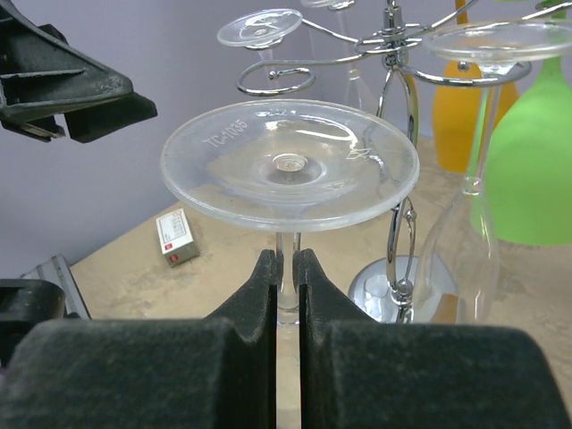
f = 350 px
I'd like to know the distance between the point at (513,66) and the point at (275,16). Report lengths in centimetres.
20.2 cm

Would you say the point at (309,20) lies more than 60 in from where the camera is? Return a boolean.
False

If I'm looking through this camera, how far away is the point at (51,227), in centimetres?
66.7 cm

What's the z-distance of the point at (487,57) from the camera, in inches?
5.9 in

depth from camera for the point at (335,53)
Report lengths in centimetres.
85.3 cm

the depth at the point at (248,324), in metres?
0.072 m

